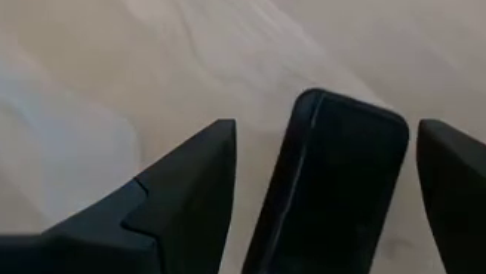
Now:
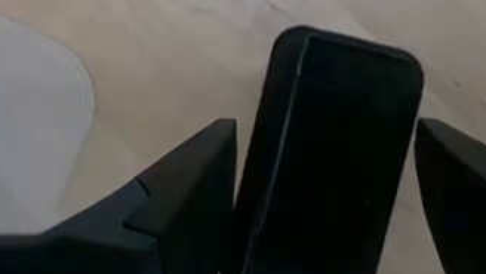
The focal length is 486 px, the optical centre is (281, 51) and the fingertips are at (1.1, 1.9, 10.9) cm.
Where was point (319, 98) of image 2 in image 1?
[327, 147]
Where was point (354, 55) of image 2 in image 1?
[356, 114]
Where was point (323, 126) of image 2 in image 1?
[335, 171]
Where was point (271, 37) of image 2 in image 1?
[292, 98]
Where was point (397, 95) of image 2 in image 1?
[389, 147]
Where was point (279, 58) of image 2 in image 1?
[297, 115]
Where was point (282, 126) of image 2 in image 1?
[296, 168]
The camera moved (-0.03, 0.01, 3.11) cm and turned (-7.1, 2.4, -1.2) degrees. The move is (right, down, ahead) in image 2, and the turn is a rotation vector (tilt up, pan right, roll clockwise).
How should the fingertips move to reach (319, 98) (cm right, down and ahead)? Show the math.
In image 1: (327, 147)
Lens distortion: small, but the parallax is too slight for a reliable depth
Depth by eye ≈ 10.1 cm
Right of the camera = (x - centre x) × depth / focal length = (319 - 281) × 10.1 / 486 = 0.8 cm
Down from the camera = (y - centre y) × depth / focal length = (98 - 51) × 10.1 / 486 = 1.0 cm
From the fingertips = (right, down, depth) - fingertips = (0.8, 1.0, 10.1) - (1.1, 1.9, 10.9) = (-0.3, -0.9, -0.8) cm
Would the fingertips close on that exact spot? maybe
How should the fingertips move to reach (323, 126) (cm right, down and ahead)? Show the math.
In image 1: (335, 171)
Lens distortion: small
Corrected for the turn = (335, 171) rotated by (7.1, -2.4, 1.2) degrees = (312, 109)
Shift in y = 109 - 126 = -17 px
Pixels from centre = 109 - 51 = 58 px
Depth = (focal length × move down - pixels from centre × move ahead) / shift = (486 × 0.01 - 58 × 3.11) / (-17) = (4.86 - 180.38) / (-17) = -175.52 / (-17) = 10.3 cm
Right of the camera = (x - centre x) × depth / focal length = (323 - 281) × 10.3 / 486 = 0.9 cm
Down from the camera = (y - centre y) × depth / focal length = (126 - 51) × 10.3 / 486 = 1.6 cm
From the fingertips = (right, down, depth) - fingertips = (0.9, 1.6, 10.3) - (1.1, 1.9, 10.9) = (-0.2, -0.3, -0.6) cm
Would the fingertips close on that exact spot? yes
